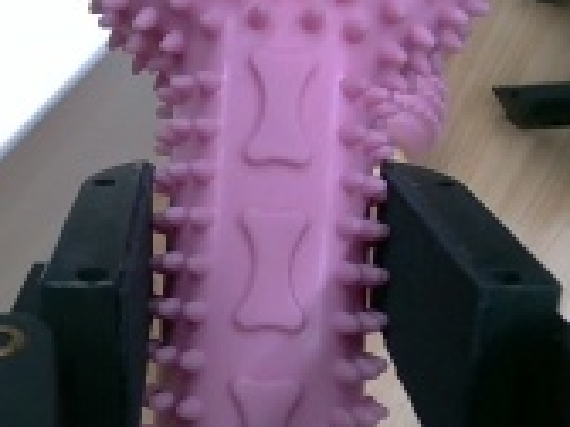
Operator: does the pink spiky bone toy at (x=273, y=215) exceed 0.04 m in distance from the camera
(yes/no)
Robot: Yes
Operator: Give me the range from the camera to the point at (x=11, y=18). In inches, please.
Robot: 13 in.
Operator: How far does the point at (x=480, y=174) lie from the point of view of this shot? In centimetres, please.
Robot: The depth is 33 cm.
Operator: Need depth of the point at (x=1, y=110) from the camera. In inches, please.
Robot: About 12 in.
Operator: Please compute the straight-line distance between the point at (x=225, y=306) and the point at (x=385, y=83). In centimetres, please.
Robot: Best guess: 4 cm.
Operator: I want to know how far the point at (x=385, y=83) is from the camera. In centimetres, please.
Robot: Looks like 10 cm.
